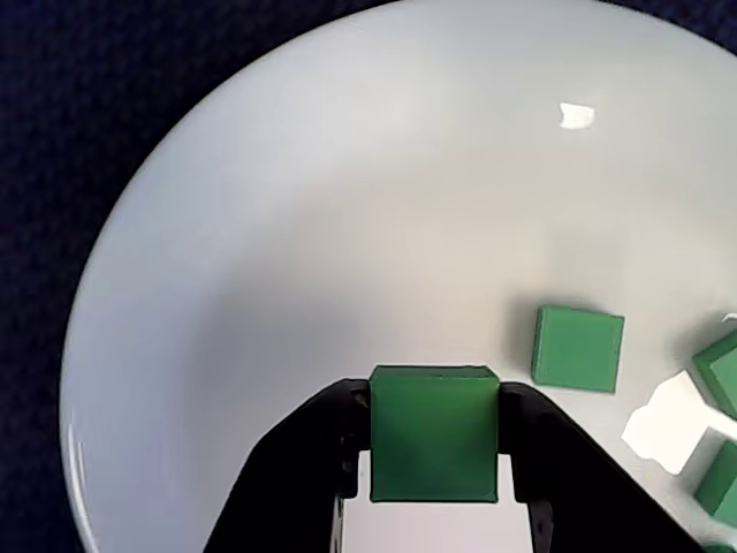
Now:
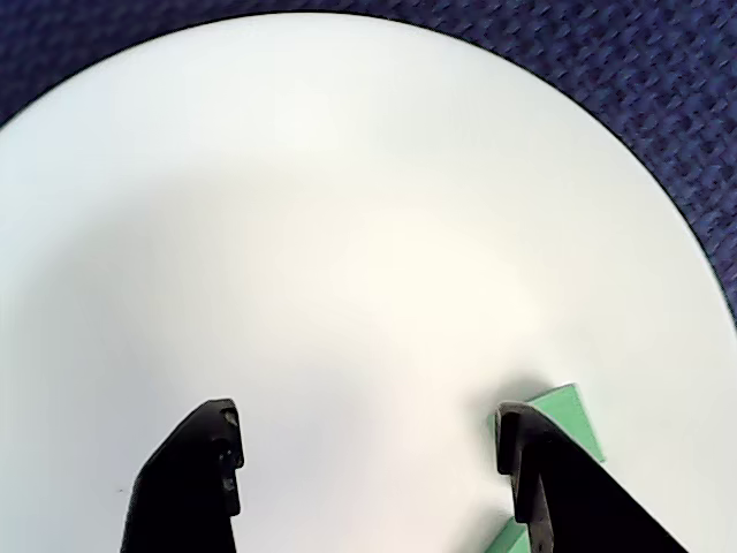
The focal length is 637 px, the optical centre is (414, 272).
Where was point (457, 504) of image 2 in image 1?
[654, 467]
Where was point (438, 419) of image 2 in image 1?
[632, 393]
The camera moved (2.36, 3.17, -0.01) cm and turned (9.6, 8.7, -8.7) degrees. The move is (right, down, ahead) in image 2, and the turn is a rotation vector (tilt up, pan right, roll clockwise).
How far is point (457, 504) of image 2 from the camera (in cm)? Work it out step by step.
In image 1: (654, 467)
Lens distortion: too large to triangulate
Depth by eye ≈ 17.1 cm
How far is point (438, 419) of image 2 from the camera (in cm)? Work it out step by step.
In image 1: (632, 393)
Lens distortion: too large to triangulate
Depth by eye ≈ 17.7 cm
